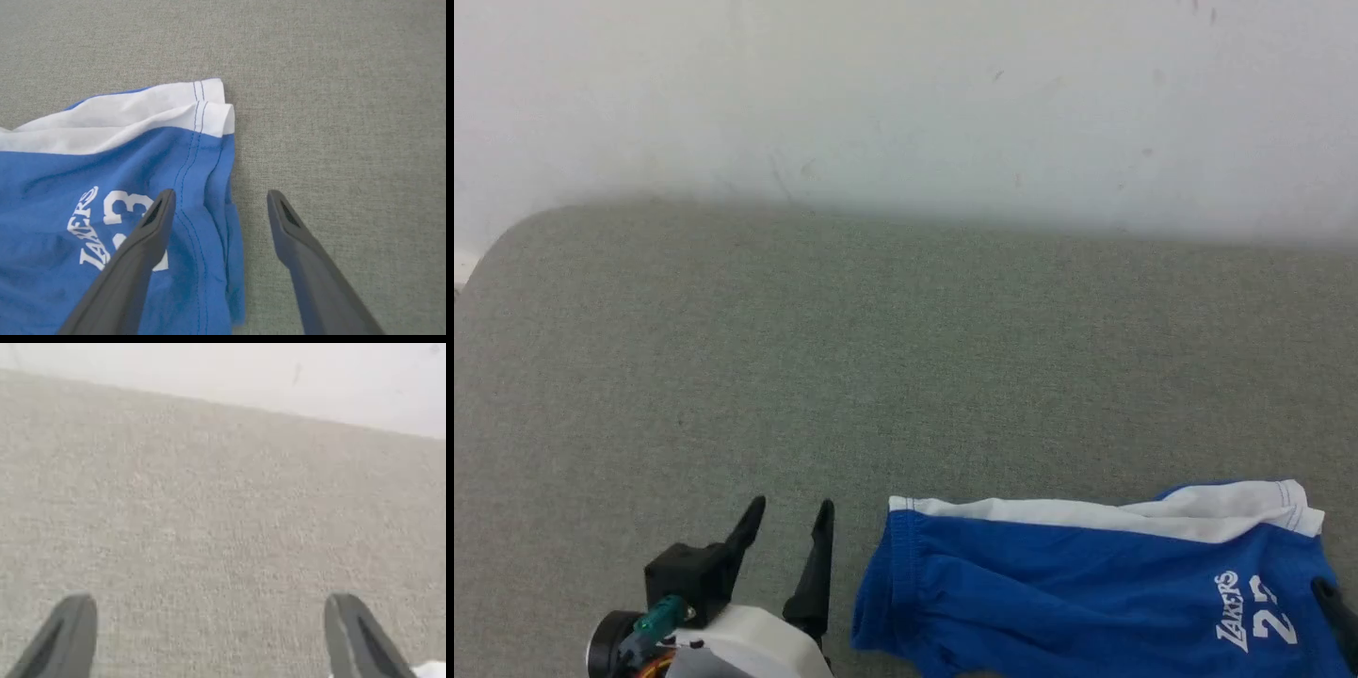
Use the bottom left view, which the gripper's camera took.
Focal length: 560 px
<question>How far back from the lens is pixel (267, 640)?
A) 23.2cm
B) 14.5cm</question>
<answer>A) 23.2cm</answer>
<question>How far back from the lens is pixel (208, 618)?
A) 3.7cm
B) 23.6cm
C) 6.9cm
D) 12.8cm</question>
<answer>B) 23.6cm</answer>
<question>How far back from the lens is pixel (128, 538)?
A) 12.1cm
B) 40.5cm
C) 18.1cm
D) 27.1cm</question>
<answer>D) 27.1cm</answer>
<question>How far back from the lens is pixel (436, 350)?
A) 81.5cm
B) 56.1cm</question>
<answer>B) 56.1cm</answer>
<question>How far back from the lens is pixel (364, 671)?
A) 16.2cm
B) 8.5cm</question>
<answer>B) 8.5cm</answer>
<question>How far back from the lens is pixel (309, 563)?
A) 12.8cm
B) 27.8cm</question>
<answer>B) 27.8cm</answer>
